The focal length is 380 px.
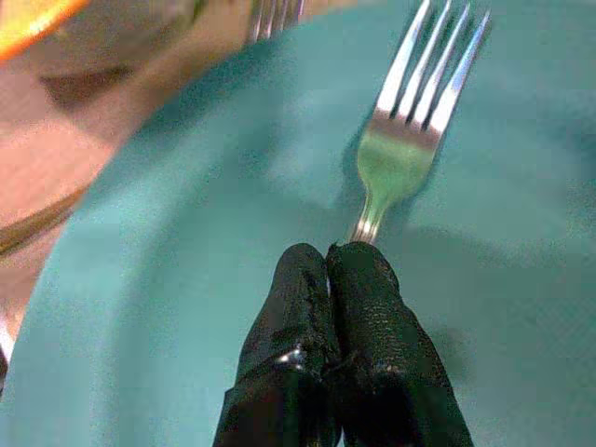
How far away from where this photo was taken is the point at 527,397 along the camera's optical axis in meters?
0.10

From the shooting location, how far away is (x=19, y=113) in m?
0.19

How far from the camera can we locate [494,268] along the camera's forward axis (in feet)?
0.35

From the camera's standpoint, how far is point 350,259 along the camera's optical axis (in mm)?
88

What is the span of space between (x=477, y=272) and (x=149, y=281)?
0.10m

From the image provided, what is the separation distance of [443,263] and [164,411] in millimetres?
96

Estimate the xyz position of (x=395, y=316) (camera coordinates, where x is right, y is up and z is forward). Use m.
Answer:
(0.017, -0.017, 0.068)

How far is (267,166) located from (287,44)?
38mm

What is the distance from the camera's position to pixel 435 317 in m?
0.11

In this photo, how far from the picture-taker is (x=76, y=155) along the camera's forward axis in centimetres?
17.1

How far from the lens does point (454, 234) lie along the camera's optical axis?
11.2 centimetres

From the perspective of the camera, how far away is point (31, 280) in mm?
154

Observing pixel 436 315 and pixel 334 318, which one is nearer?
pixel 334 318

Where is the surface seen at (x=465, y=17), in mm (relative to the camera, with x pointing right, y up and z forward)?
(48, 58, 107)

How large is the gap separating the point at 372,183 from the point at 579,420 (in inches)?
3.20

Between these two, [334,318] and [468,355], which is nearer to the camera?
[334,318]

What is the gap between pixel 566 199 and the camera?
0.342 feet

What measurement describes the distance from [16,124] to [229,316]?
0.513 feet

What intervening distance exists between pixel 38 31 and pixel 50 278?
0.07 m

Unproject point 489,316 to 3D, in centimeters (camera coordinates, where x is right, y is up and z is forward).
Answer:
(5.3, -2.7, 10.5)

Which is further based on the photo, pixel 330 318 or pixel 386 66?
pixel 386 66
